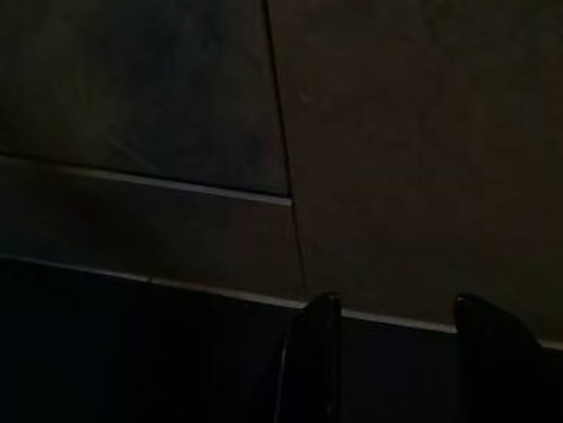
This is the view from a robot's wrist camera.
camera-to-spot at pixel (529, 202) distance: 38.7 centimetres
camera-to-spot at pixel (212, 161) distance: 42.8 centimetres
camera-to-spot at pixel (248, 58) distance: 32.2 centimetres
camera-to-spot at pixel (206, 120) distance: 38.2 centimetres
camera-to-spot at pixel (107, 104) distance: 38.9 centimetres
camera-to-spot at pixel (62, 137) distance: 44.0 centimetres
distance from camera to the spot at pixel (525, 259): 46.5 centimetres
